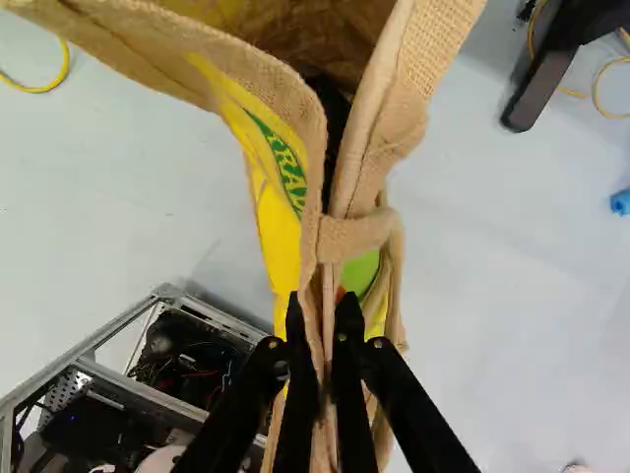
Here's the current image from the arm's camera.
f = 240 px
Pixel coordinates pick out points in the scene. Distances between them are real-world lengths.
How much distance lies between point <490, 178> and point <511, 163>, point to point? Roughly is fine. 6 cm
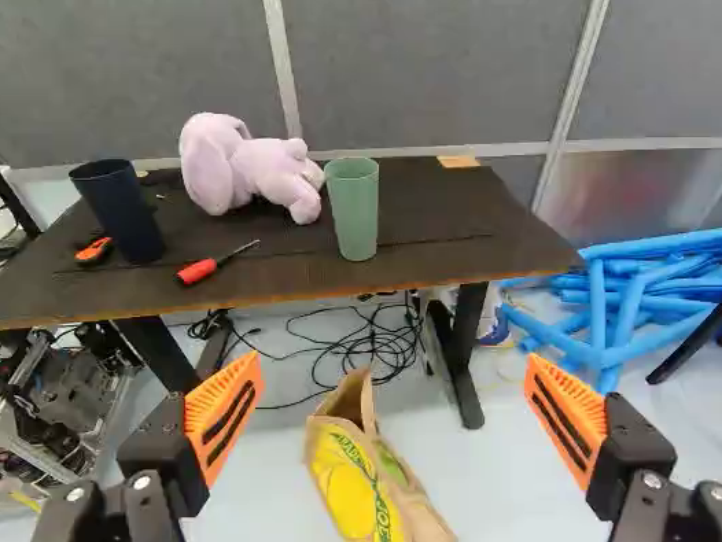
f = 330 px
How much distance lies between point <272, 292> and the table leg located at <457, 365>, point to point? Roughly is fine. 77 cm
